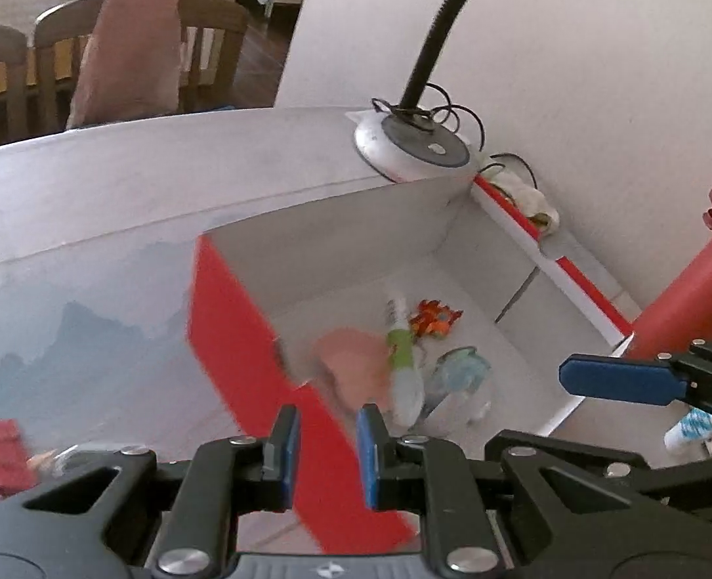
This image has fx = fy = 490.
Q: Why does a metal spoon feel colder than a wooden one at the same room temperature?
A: Metal conducts heat away from your hand faster than wood does.
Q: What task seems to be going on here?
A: A gripper seems to be putting small items into a box or taking them out.
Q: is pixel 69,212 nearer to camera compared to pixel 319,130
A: Yes
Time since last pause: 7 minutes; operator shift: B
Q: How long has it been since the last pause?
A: 7 minutes
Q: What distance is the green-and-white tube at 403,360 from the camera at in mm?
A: Roughly 347 mm
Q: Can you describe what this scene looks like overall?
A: An open box with a white inside and red outer side sits on a pale table, holding a few small items. Dark gripper fingers reach in from the bottom of the view, and a round lamp-like base with cables stands behind the box. Wooden chairs are visible in the background.
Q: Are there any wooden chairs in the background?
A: Yes, there are.
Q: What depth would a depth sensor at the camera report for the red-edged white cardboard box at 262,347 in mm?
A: Roughly 255 mm
